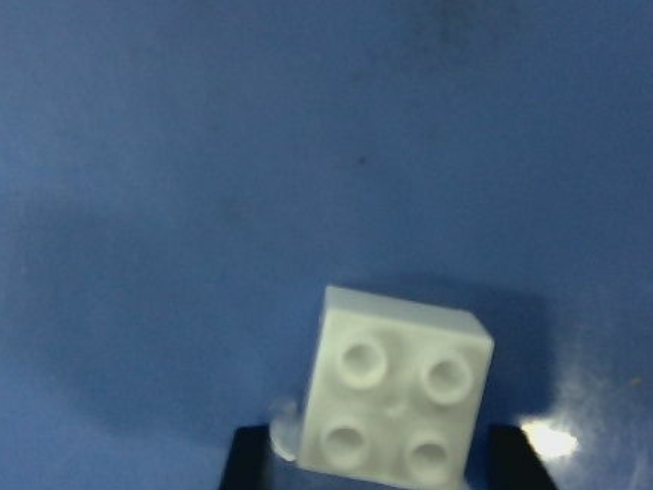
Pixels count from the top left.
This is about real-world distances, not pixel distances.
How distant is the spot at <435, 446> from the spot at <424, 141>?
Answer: The segment joining the spot at <424, 141> and the spot at <435, 446> has a length of 6 cm.
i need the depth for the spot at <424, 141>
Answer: Looking through the camera, the spot at <424, 141> is about 15 cm away.
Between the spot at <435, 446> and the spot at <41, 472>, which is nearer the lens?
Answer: Of the spot at <435, 446> and the spot at <41, 472>, the one nearer the lens is the spot at <435, 446>.
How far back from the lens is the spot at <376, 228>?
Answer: The distance from the camera to the spot at <376, 228> is 15 cm.
